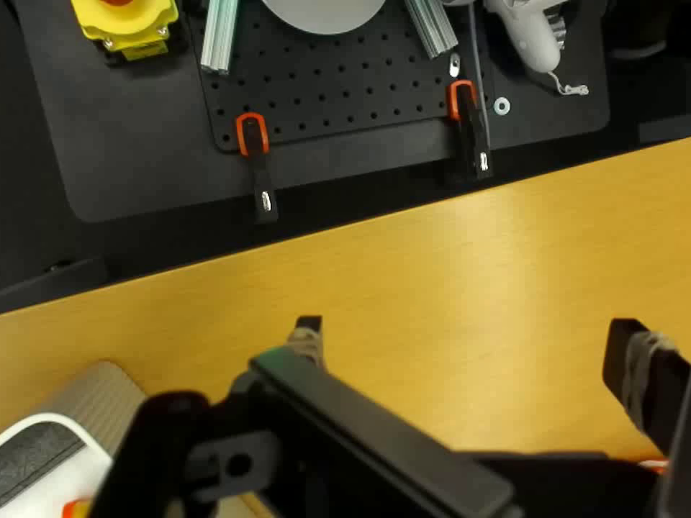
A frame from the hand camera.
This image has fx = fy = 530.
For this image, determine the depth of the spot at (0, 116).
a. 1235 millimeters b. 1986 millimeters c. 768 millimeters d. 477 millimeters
a
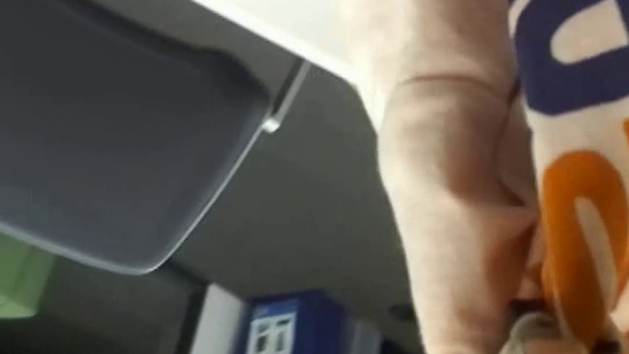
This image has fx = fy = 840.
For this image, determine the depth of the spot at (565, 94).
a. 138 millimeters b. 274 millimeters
a
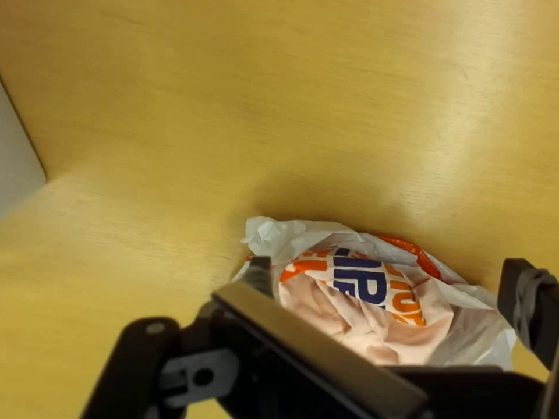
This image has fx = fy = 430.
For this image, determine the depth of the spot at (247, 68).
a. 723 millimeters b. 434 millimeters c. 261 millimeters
b
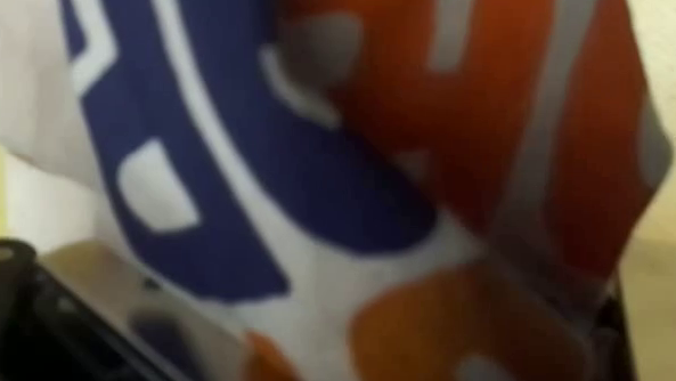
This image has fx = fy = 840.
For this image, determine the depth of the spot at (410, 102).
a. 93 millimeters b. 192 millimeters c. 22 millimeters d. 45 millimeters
a
